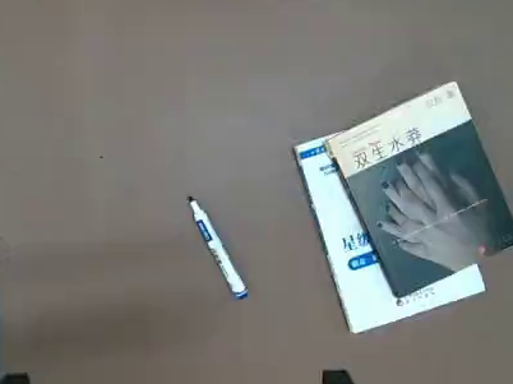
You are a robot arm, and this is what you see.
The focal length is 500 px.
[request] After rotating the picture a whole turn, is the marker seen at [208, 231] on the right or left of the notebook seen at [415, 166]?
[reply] left
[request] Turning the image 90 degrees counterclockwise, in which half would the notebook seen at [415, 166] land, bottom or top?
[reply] top
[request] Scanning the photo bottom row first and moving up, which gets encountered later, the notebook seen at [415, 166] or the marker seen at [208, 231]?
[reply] the notebook
